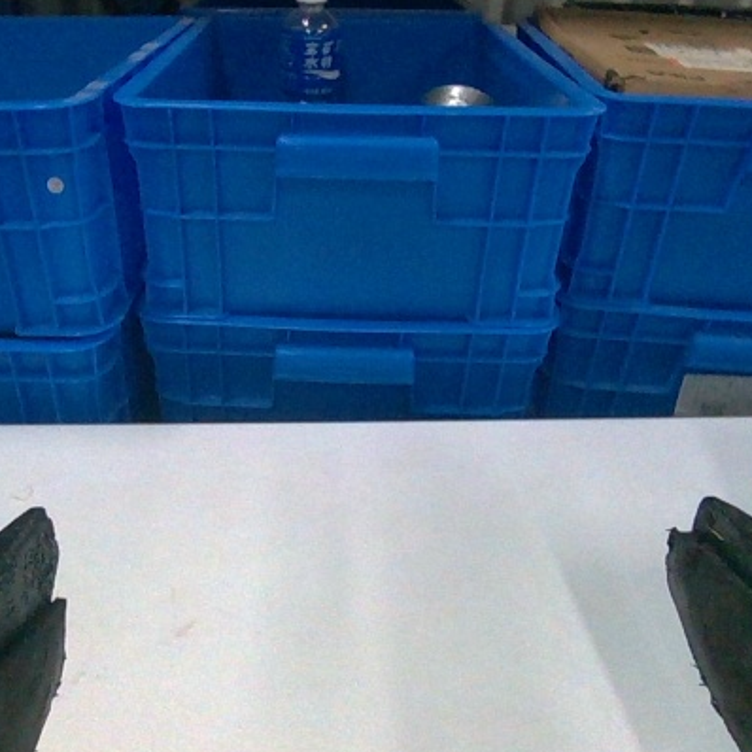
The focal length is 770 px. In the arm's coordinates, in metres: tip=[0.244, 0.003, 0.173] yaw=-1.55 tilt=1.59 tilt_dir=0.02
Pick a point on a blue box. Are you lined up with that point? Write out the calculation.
Blue box: at (373, 205)
Going straight down, the gripper lands: below the picture
Error right in the picture: about 0.036 m
Error up in the picture: about 0.417 m
Picture right, in the arm's axes = (cos(yaw), sin(yaw)) = (cos(-1.55), sin(-1.55)) = (0.021, -1.000)
Picture up, in the arm's axes = (-sin(yaw), cos(yaw)) = (1.000, 0.021)
Move = error right * picture right + error up * picture up = 0.036 * (0.021, -1.000) + 0.417 * (1.000, 0.021) = (0.418, -0.027) m
Goal = tip + move = (0.244, 0.003) + (0.418, -0.027) = (0.662, -0.024) m
Length of the move = sqrt(0.418^2 + (-0.027)^2) = 0.419 m
Lined up (within 0.02 m)? 0.419 >= 0.02, so no
